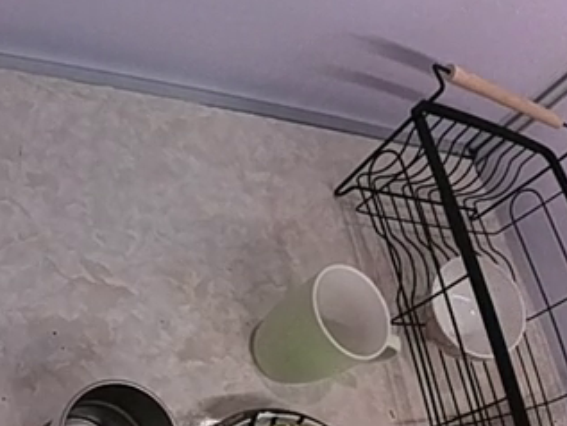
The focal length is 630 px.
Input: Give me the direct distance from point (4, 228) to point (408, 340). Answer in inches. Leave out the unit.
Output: 17
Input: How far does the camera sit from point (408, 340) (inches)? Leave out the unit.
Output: 27
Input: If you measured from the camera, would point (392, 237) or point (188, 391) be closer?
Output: point (188, 391)
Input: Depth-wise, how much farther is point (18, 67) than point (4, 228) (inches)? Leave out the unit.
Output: 4
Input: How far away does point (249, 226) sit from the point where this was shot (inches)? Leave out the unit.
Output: 24
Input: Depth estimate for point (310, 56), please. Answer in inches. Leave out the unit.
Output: 28
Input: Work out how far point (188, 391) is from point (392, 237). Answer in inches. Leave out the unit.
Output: 14
